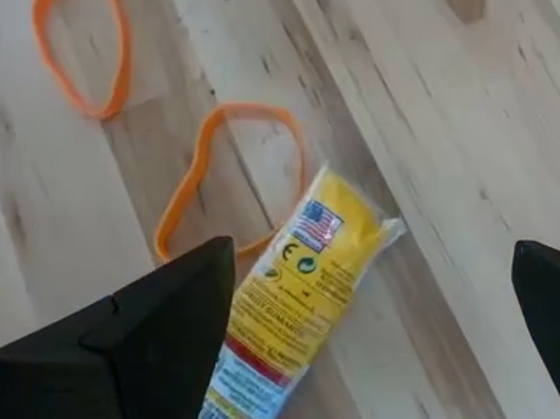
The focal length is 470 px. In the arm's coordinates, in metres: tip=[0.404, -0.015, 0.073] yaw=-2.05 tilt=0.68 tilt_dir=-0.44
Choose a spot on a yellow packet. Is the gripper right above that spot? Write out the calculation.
Yellow packet: at (289, 304)
Going straight down, the gripper lands at: (368, 294)
Offset right in the image ≈ -0.025 m
Offset up in the image ≈ -0.005 m
Image right, in the arm's axes = (cos(yaw), sin(yaw)) = (cos(-2.05), sin(-2.05)) = (-0.461, -0.887)
Image up, in the arm's axes = (-sin(yaw), cos(yaw)) = (0.887, -0.461)
Move = offset right × image right + offset up × image up = -0.025 × (-0.461, -0.887) + (-0.005) × (0.887, -0.461) = (0.007, 0.024) m
Goal = tip + move = (0.404, -0.015) + (0.007, 0.024) = (0.411, 0.009) m
Length of the move = √(0.007² + 0.024²) = 0.025 m
Lined up (within 0.02 m)? 0.025 ≥ 0.02, so no
